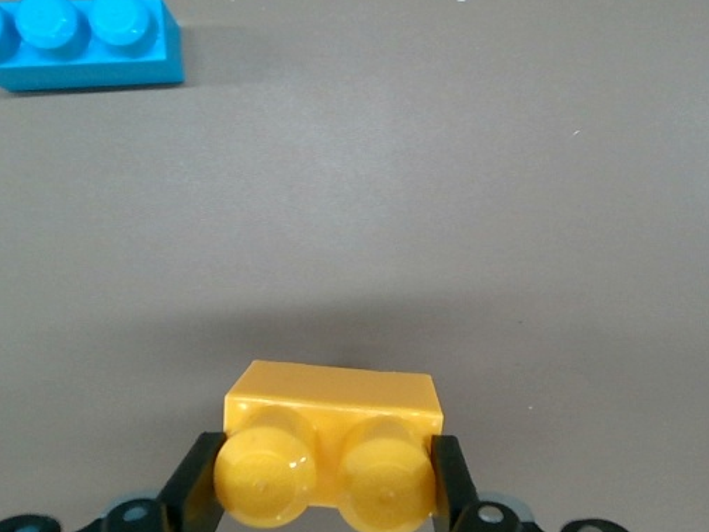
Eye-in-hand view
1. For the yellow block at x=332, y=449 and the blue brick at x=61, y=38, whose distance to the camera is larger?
The blue brick
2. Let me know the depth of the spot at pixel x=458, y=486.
~5.0 in
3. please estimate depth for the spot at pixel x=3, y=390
~11.8 in
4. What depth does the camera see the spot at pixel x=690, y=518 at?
~13.3 in
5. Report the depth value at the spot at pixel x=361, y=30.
~11.9 in
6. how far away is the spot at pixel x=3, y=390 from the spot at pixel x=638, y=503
~14.9 in
